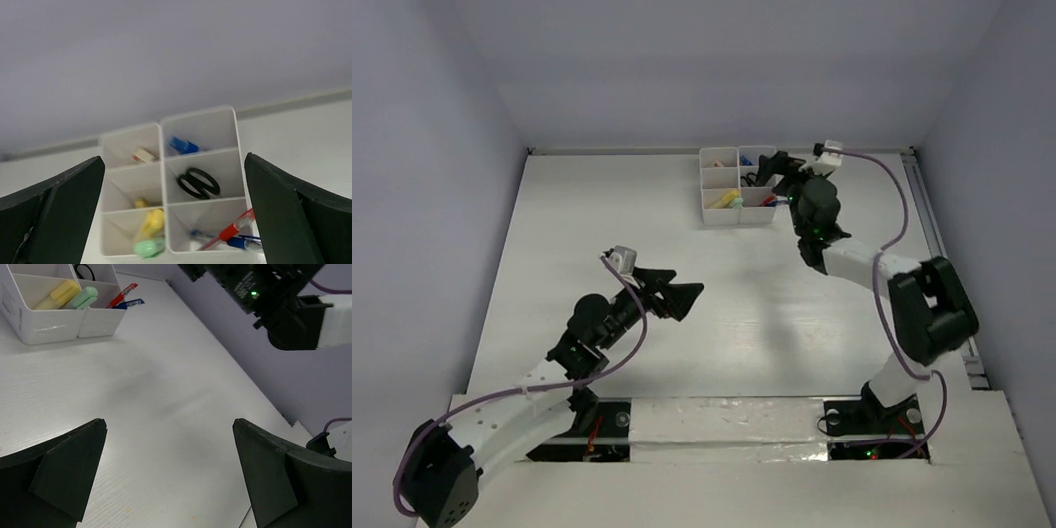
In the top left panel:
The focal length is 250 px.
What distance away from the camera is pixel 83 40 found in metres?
0.405

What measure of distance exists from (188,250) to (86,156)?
0.341 m

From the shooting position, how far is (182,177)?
1.038ft

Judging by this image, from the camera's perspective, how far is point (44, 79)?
1.582 ft

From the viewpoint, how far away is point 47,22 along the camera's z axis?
38.7 centimetres

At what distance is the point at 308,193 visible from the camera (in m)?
0.085

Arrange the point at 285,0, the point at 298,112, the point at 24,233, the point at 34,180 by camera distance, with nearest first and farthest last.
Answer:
the point at 24,233, the point at 285,0, the point at 298,112, the point at 34,180

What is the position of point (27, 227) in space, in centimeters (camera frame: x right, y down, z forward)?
(-4.7, 3.0, 7.9)

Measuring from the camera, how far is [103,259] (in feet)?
1.246

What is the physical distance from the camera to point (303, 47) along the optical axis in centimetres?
37.2

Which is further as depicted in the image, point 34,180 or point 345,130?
point 34,180

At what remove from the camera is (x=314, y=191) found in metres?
0.088

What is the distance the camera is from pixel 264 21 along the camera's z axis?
1.142 ft

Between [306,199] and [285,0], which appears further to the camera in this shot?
[285,0]

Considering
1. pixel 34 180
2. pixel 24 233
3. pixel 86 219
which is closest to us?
pixel 24 233

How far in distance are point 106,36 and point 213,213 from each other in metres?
0.312

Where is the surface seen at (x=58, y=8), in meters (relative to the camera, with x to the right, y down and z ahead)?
(-0.176, -0.184, 0.367)

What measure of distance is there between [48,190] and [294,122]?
39.4 cm

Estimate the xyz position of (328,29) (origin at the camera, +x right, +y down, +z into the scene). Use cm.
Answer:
(22.0, -14.9, 34.6)

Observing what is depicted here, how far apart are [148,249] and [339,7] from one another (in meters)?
0.386

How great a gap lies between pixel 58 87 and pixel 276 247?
498 mm

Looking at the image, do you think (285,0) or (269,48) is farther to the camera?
(269,48)

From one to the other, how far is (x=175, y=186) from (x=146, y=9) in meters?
0.254
